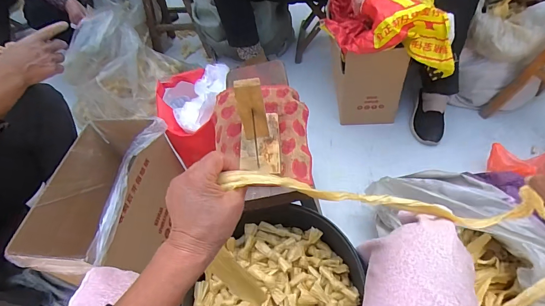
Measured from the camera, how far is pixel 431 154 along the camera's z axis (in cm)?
108.1

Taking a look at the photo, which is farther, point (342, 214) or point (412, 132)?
point (412, 132)

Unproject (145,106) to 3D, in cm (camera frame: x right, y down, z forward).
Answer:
(-53.0, -19.5, 134.1)

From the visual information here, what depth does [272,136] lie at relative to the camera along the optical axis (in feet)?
1.965

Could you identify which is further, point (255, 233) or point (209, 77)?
point (209, 77)

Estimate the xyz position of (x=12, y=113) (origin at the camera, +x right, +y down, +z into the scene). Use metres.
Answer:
(-0.606, -0.093, 0.751)

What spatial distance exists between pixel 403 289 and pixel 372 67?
2.472 ft

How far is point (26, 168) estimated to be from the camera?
0.873 meters

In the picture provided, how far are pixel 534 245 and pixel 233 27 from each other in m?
1.146

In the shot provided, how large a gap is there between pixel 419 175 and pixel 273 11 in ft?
3.005

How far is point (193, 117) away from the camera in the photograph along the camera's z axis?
0.990m

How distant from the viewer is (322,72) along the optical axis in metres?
1.444

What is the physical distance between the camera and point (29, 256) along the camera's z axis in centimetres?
67.4

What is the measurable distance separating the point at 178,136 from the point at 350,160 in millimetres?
580

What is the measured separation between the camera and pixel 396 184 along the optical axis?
827mm

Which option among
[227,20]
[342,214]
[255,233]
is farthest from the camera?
[227,20]

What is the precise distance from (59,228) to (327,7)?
1.075 m

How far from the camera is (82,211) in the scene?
32.90 inches

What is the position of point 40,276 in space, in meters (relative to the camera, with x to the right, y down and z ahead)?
(-0.673, 0.357, 0.931)

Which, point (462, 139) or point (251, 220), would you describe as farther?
point (462, 139)

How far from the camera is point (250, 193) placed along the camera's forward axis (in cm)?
55.2

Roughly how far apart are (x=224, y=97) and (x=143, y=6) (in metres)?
1.038

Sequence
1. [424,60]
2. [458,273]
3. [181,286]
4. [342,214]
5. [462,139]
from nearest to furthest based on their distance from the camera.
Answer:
[181,286]
[458,273]
[424,60]
[342,214]
[462,139]
